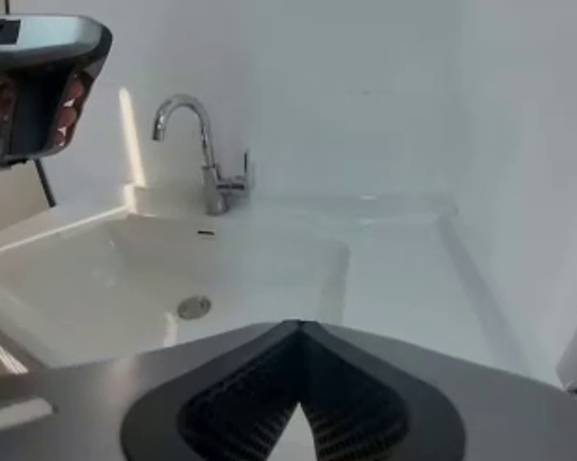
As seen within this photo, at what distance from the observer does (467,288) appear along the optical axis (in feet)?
1.318

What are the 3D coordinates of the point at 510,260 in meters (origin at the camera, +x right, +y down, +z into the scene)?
(0.521, 0.088, 0.566)

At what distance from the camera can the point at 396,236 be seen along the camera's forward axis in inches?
21.59

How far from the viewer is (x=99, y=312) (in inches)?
23.12

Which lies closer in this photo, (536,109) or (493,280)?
(536,109)

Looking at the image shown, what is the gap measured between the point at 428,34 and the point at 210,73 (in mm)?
477

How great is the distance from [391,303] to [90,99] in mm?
938

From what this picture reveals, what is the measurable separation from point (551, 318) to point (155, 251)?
3.389 ft

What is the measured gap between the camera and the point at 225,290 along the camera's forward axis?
627mm

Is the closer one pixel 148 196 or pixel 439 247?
pixel 439 247

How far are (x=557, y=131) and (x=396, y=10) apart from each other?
42.1 cm

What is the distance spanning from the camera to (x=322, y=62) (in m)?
0.501

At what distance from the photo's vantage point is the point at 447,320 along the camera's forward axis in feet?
1.169

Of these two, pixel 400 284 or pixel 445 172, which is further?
pixel 445 172

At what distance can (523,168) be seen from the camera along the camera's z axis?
1.559 feet

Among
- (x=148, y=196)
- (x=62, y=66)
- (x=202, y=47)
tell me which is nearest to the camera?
(x=62, y=66)

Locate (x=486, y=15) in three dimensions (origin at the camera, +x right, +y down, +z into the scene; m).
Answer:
(0.380, -0.398, 0.370)

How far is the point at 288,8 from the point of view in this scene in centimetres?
46.8

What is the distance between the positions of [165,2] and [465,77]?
2.317 ft

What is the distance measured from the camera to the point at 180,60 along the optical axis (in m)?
0.577

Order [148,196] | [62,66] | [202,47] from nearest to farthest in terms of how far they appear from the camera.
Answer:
[62,66], [202,47], [148,196]

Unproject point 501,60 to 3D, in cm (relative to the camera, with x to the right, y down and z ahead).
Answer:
(41.5, -31.7, 40.0)

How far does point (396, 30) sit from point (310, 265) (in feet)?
1.654
